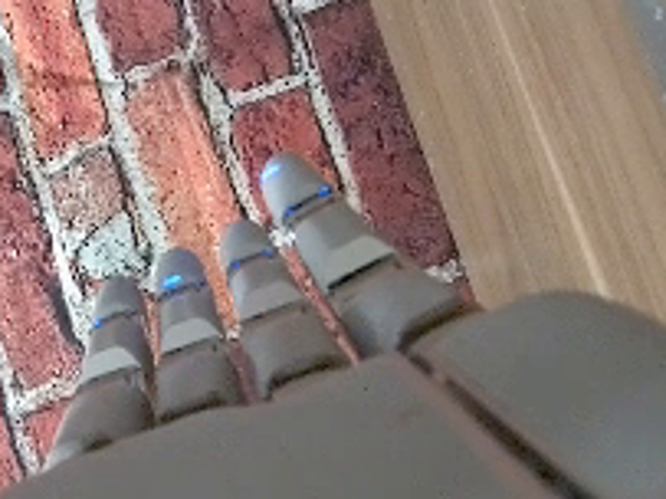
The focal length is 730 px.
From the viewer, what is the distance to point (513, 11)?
361 mm

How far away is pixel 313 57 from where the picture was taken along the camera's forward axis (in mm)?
538

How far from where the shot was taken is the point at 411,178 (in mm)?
541

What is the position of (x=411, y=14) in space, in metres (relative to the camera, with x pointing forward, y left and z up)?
(0.472, -0.040, 0.129)

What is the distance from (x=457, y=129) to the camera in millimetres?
469

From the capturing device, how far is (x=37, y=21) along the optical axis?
51.6 centimetres

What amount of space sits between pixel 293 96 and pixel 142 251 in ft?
0.478

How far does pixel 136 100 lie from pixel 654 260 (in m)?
0.330

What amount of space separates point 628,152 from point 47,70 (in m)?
0.377

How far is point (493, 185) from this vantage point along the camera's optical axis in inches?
17.57

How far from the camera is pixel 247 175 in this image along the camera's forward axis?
52.1 centimetres

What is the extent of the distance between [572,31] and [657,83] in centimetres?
4.7

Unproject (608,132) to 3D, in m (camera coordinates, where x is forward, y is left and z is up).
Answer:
(0.325, -0.095, 0.041)

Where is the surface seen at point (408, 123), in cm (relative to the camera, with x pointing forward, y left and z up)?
(54.5, -4.4, 8.0)

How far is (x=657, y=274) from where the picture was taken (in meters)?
0.328

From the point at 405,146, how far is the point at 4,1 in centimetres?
31.1

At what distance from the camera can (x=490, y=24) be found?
15.11 inches

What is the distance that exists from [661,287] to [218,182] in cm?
27.7
